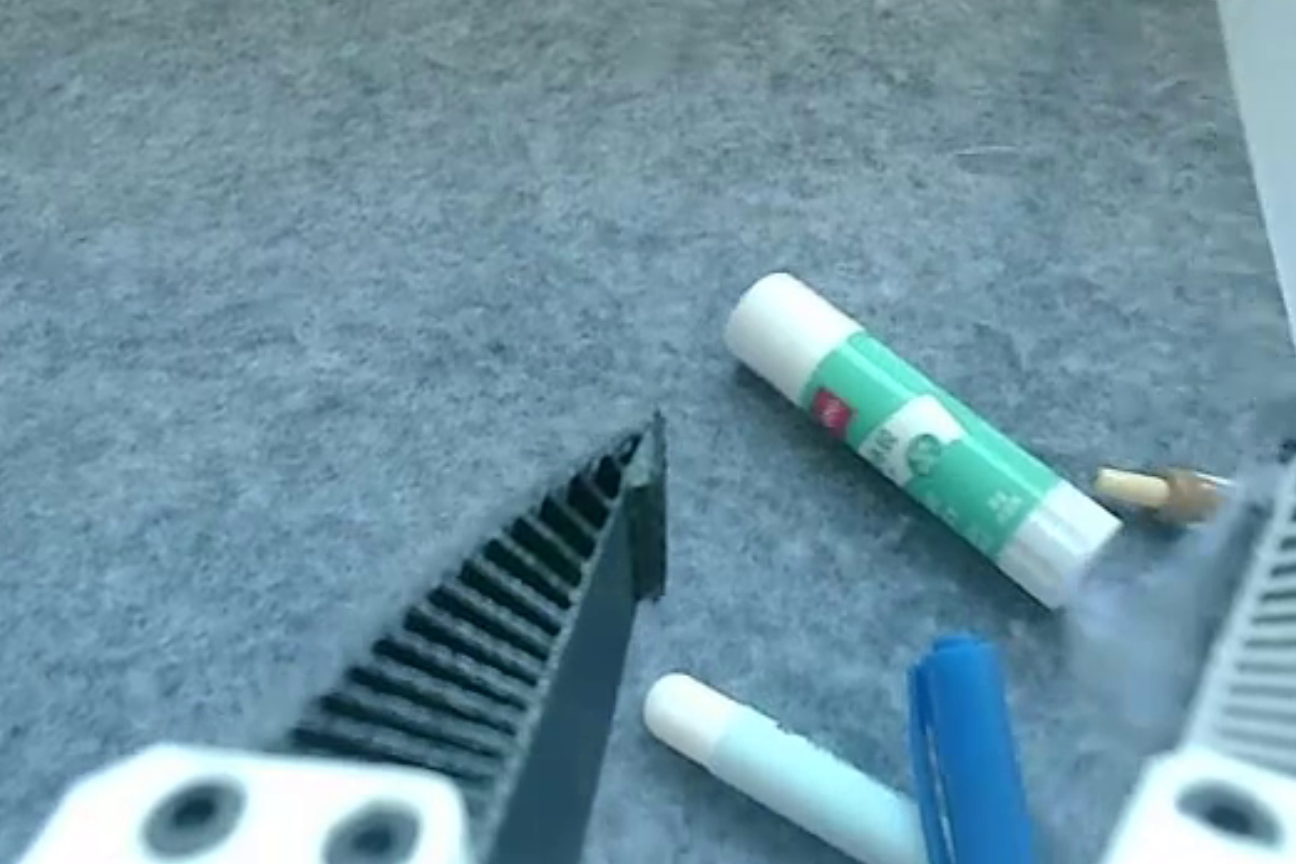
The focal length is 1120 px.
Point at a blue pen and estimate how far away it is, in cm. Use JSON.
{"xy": [974, 775], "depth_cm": 16.6}
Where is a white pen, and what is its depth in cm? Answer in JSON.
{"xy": [763, 770], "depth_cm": 18.1}
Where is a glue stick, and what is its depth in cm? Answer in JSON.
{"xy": [912, 435], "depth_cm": 20.7}
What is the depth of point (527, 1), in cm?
31.2
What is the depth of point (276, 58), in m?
0.304
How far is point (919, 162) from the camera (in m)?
0.270
